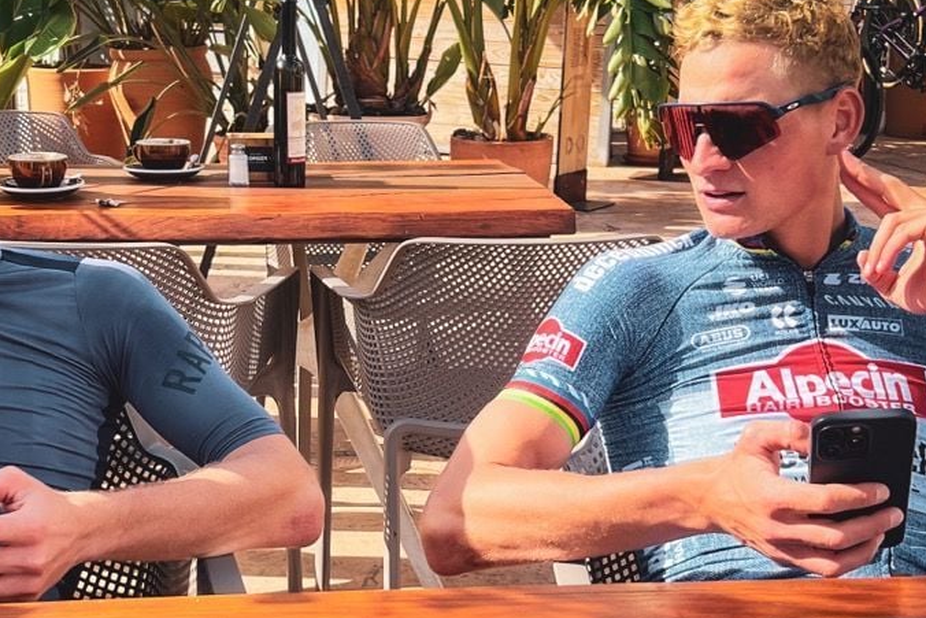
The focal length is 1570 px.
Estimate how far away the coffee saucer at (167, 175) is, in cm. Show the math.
Endpoints: (125, 172), (202, 170)
Actual span ≈ 22.3 cm
Span in pixels = √((202 - 125)² + (172 - 170)²) = 77 px
Distance from the camera = focal length × actual span / span in pixels = 1570 × 22.3 / 77 = 454.7 cm
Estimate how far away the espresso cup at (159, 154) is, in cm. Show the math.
Endpoints: (133, 152), (192, 152)
Actual span ≈ 17.2 cm
Span in pixels = 192 - 133 = 59 px
Distance from the camera = focal length × actual span / span in pixels = 1570 × 17.2 / 59 = 457.7 cm
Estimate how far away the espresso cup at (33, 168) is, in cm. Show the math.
Endpoints: (8, 166), (68, 166)
Actual span ≈ 15.8 cm
Span in pixels = 68 - 8 = 60 px
Distance from the camera = focal length × actual span / span in pixels = 1570 × 15.8 / 60 = 413.4 cm
